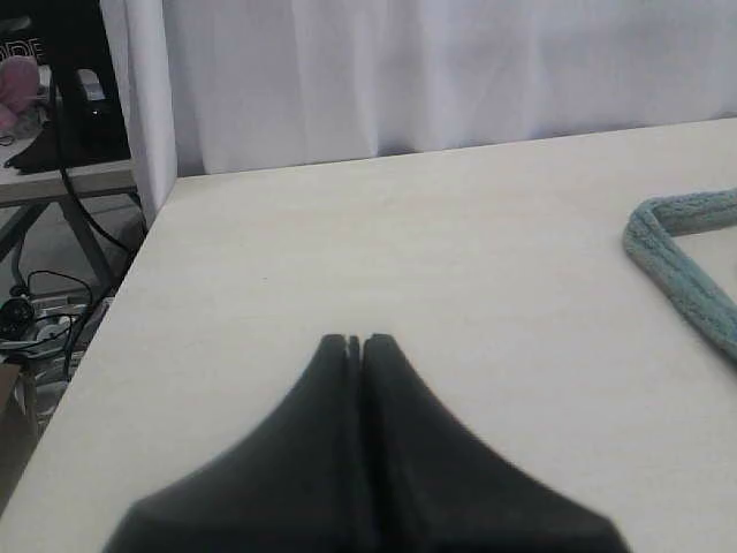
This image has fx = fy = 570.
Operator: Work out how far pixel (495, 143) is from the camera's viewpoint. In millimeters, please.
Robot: 687 millimeters or so.
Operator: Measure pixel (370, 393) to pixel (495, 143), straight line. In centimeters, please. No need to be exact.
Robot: ~63 centimeters
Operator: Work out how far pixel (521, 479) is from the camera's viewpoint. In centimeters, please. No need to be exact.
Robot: The depth is 7 centimeters.
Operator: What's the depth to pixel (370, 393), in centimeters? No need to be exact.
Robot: About 10 centimeters from the camera.
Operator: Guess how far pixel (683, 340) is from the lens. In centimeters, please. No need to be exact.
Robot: Close to 38 centimeters.
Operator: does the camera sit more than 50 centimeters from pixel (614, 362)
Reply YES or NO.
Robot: NO.
